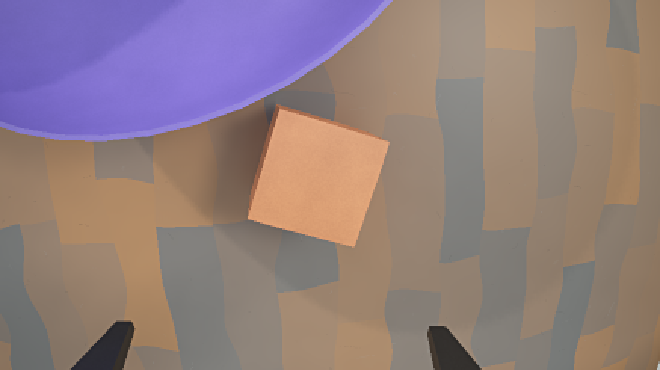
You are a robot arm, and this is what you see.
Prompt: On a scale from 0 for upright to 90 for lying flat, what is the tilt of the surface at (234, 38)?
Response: 51 degrees.

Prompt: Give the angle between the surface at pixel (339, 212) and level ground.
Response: 0 degrees.

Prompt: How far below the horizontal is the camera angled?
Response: 75 degrees.

